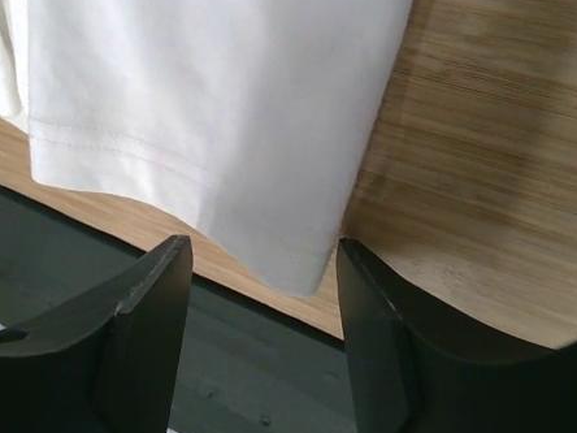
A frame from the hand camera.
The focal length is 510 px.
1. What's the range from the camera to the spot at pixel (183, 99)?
0.145m.
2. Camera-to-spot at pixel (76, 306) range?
0.092m.
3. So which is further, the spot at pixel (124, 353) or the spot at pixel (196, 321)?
The spot at pixel (196, 321).
